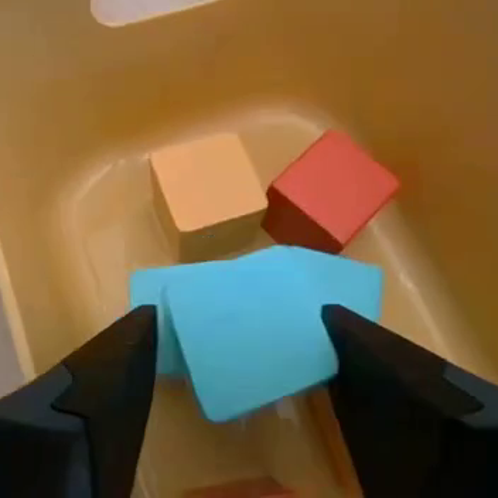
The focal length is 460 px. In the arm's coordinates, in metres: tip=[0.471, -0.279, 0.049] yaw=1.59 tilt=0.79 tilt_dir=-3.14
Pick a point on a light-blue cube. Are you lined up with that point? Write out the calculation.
Light-blue cube: at (256, 328)
Spot straight below the gripper: (238, 325)
Error right in the picture ≈ 0.003 m
Error up in the picture ≈ -0.004 m
Picture right, in the arm's axes = (cos(yaw), sin(yaw)) = (cos(1.59), sin(1.59)) = (-0.019, 1.000)
Picture up, in the arm's axes = (-sin(yaw), cos(yaw)) = (-1.000, -0.019)
Move = error right × picture right + error up × picture up = 0.003 × (-0.019, 1.000) + (-0.004) × (-1.000, -0.019) = (0.004, 0.003) m
New position = tip + move = (0.471, -0.279) + (0.004, 0.003) = (0.475, -0.276) m
Distance to move = √(0.004² + 0.003²) = 0.005 m
Lined up (within 0.02 m)? 0.005 < 0.02, so yes
